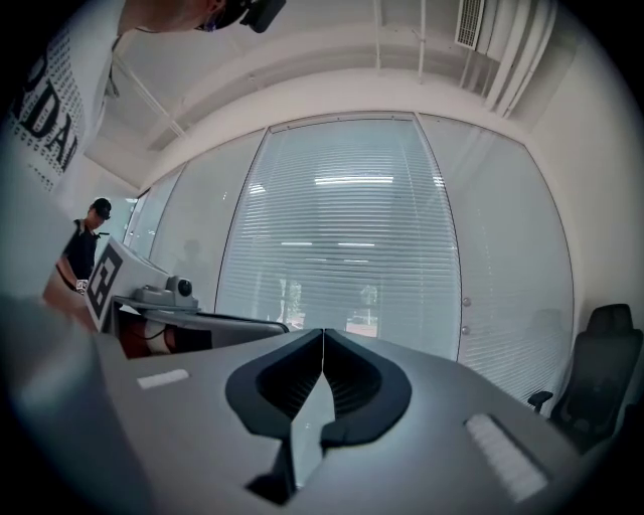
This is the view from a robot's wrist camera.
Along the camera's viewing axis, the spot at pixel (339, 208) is 25.1 inches out.
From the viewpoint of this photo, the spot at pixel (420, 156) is 24.3 inches away.
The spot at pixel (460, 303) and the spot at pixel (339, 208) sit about 24.2 inches from each other.
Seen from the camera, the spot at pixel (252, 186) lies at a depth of 30.9 inches.
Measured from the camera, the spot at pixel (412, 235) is 21.6 inches away.
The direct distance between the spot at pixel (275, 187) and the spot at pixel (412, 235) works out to 27.2 inches.
